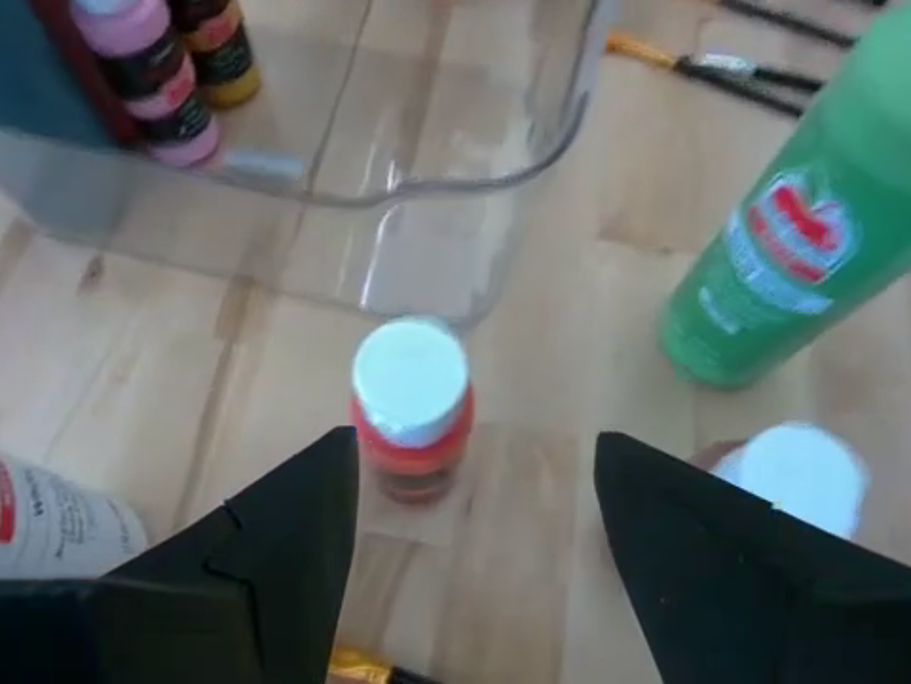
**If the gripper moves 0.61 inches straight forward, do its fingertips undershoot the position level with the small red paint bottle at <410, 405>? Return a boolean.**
True

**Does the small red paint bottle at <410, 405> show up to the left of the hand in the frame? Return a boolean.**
True

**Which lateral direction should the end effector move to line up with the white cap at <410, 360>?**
left

